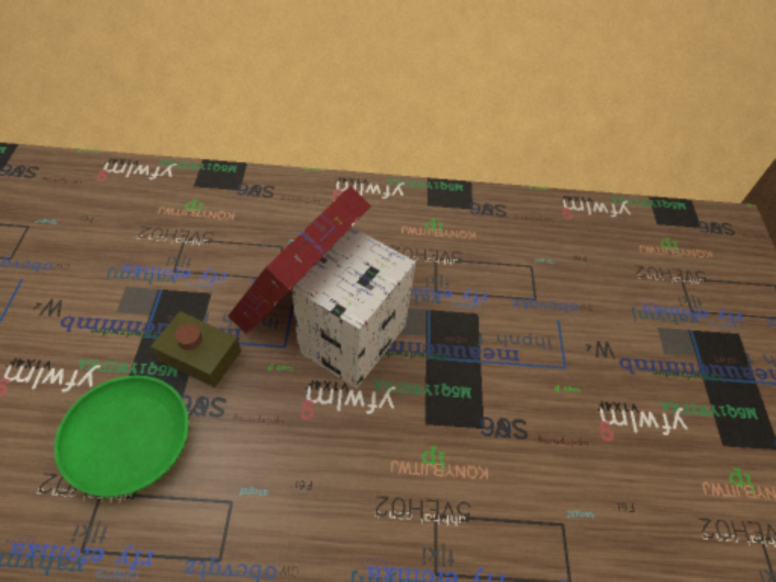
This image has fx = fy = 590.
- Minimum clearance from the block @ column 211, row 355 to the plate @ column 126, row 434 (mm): 28 mm
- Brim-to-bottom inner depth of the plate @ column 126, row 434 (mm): 17 mm
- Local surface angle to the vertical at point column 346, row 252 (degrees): 90 degrees
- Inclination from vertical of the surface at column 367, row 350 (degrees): 0 degrees
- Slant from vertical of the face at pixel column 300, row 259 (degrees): 63 degrees
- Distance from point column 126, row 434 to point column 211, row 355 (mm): 139 mm
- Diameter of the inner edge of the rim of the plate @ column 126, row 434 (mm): 147 mm
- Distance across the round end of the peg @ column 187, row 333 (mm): 31 mm
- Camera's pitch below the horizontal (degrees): 54 degrees
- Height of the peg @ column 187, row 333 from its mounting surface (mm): 15 mm
